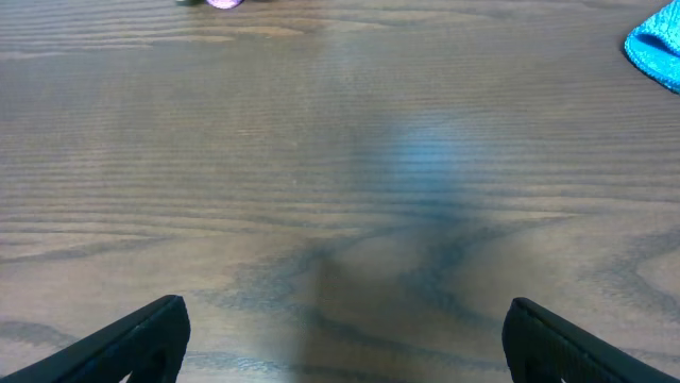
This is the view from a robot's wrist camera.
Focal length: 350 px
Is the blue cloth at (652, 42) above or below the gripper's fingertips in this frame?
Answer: Above.
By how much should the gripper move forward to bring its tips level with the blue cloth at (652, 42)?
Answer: Around 20.6 centimetres.
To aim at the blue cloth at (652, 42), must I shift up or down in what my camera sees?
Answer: Up.
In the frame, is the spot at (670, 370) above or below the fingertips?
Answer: Below.
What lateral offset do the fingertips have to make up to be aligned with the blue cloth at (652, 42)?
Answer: 23.0 centimetres right.
